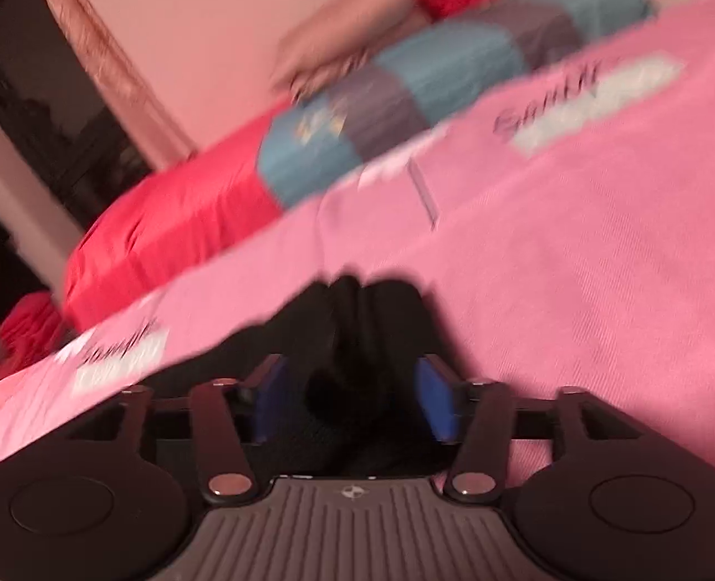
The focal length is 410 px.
Which sits further from the lens, the surface at (634, 232) or the surface at (528, 92)? Tell me briefly. -> The surface at (528, 92), it's more distant.
Estimate the distance between the camera and the surface at (178, 232). Tell me briefly. -> Somewhere near 910 millimeters.
I need to know: is the surface at (428, 40) over 2000 millimeters from the camera? Yes or no? -> no
